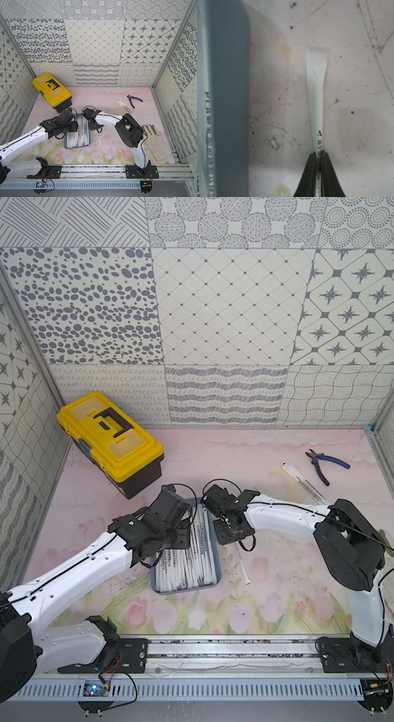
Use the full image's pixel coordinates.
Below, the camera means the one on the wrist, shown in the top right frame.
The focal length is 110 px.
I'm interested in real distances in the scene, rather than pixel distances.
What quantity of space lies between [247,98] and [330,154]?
8.3 cm

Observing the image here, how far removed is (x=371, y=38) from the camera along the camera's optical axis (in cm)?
7.5

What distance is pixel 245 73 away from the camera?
88mm

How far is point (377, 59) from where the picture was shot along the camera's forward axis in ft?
0.253

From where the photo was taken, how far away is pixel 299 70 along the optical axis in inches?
3.41

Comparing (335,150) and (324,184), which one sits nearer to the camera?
(324,184)

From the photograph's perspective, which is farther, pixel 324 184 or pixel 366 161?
pixel 366 161

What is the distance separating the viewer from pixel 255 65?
0.090m

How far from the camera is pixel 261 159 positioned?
0.344 ft

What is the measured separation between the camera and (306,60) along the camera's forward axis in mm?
85

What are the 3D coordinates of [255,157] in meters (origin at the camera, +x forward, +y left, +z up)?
(0.105, 0.033, -0.047)

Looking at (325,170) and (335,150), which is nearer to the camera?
(325,170)

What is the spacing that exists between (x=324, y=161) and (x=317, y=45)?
81 mm

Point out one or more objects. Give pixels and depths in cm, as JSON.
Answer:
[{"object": "lone straw", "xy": [317, 85], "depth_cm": 8.6}]

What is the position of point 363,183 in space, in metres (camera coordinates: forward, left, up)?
(0.099, -0.067, -0.079)

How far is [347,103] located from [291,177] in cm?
8.2

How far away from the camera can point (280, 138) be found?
0.099m

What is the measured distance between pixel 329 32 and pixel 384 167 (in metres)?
0.125
